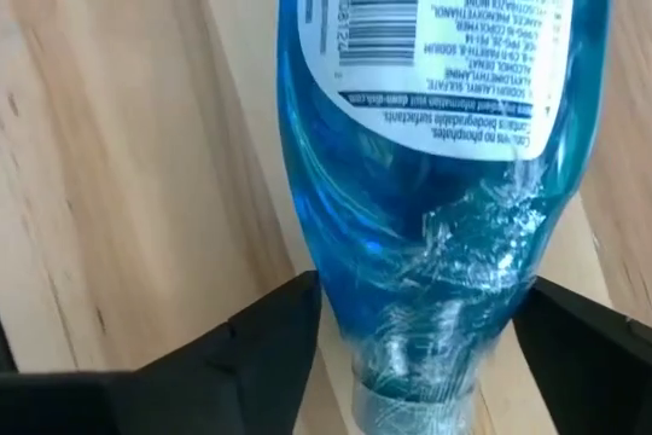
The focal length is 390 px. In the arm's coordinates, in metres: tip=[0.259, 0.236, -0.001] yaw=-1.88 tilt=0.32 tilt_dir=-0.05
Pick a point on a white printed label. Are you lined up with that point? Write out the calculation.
White printed label: pixel (440, 70)
Where the gripper would land: (422, 284)
Gap right in the image ≈ 0.003 m
Gap up in the image ≈ 0.046 m
Image right, in the arm's axes = (cos(yaw), sin(yaw)) = (cos(-1.88), sin(-1.88)) = (-0.304, -0.953)
Image up, in the arm's axes = (-sin(yaw), cos(yaw)) = (0.953, -0.304)
Move = gap right × image right + gap up × image up = 0.003 × (-0.304, -0.953) + 0.046 × (0.953, -0.304) = (0.043, -0.017) m
Goal = tip + move = (0.259, 0.236) + (0.043, -0.017) = (0.302, 0.219) m
Length of the move = √(0.043² + (-0.017)²) = 0.046 m
Lined up (within 0.02 m)? 0.046 ≥ 0.02, so no
